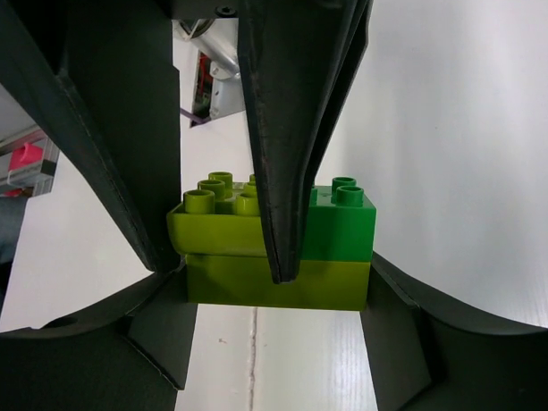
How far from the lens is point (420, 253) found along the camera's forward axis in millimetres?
306

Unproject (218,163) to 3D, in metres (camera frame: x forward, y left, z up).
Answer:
(0.466, 0.073, 0.056)

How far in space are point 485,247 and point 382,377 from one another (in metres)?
0.221

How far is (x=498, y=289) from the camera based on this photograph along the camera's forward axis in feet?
0.878

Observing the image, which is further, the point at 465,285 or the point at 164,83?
the point at 465,285

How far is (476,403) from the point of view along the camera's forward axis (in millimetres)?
60

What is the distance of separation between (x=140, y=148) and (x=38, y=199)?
778 millimetres

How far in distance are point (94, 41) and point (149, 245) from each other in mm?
51

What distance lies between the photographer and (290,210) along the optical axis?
0.082 m

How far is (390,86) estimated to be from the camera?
363 mm

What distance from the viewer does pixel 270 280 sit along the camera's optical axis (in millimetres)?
121

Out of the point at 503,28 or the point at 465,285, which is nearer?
the point at 465,285

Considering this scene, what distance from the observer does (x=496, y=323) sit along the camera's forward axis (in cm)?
6.9

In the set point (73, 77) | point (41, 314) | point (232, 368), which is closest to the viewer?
point (73, 77)

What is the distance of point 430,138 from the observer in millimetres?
327

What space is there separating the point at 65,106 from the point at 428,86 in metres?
0.346

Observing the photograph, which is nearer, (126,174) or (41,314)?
(126,174)

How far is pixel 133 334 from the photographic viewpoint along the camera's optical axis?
80mm

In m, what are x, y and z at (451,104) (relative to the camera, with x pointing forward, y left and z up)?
(0.324, -0.166, 0.094)

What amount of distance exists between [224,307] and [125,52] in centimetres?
35.4

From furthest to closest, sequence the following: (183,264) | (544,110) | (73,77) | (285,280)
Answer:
(544,110) → (183,264) → (285,280) → (73,77)

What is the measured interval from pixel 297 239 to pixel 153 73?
0.060 m

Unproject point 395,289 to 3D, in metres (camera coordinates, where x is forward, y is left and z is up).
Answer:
(0.096, -0.034, -0.023)
